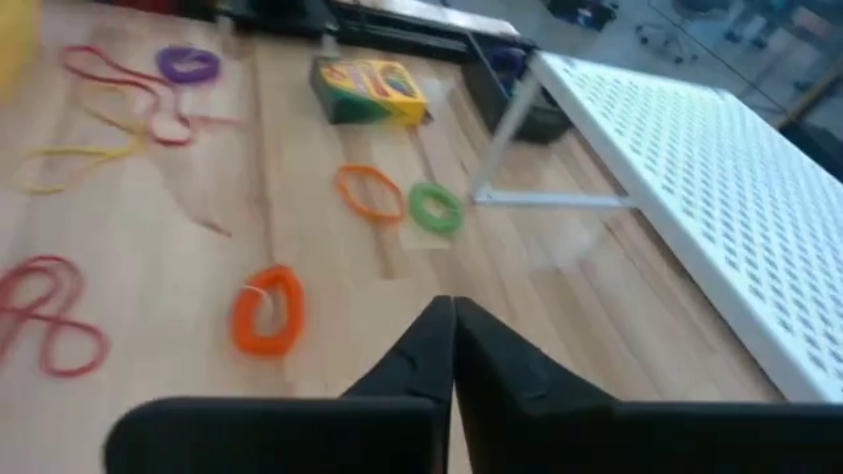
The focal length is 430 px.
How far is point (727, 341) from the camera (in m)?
0.371
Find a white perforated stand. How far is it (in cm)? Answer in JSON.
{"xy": [739, 202], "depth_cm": 23.9}
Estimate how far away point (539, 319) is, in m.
0.321
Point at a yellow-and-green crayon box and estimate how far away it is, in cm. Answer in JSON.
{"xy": [366, 90], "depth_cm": 40.1}
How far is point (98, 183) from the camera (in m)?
0.277
